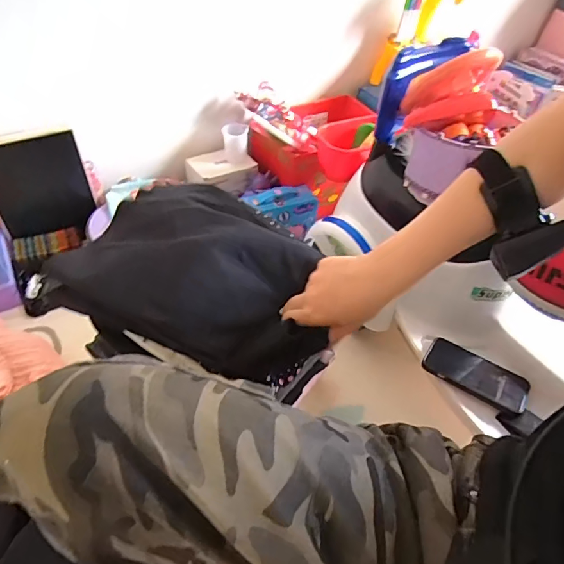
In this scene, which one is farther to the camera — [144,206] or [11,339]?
[11,339]

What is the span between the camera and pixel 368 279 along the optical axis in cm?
40.0

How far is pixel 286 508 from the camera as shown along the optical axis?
296mm

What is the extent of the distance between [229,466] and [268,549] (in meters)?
0.060

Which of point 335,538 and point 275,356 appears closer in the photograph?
point 335,538

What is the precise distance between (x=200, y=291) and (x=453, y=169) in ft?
1.204

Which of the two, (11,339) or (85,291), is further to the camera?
(11,339)

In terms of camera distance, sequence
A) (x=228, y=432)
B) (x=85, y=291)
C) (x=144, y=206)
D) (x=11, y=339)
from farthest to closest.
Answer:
(x=11, y=339) > (x=144, y=206) > (x=85, y=291) > (x=228, y=432)

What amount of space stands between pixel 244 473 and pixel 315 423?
0.090 metres

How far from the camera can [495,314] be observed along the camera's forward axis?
67.1 centimetres

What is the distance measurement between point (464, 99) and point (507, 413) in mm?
434

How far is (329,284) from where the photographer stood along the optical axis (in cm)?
41.3

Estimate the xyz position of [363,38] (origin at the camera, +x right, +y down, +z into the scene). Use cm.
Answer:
(20.0, -60.1, 107.5)

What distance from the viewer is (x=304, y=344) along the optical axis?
50.4cm

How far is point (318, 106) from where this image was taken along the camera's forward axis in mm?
1085

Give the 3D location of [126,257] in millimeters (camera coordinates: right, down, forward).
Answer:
(-175, -28, 490)

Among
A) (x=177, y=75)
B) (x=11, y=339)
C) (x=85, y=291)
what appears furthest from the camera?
(x=177, y=75)

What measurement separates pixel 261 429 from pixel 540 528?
0.621 feet

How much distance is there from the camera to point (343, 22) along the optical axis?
3.312 ft

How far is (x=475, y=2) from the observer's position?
104.2 centimetres

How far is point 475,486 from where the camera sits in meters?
0.356

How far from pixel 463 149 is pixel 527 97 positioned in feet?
2.883

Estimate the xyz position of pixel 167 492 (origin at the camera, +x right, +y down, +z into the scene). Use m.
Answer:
(-0.068, 0.125, 0.259)
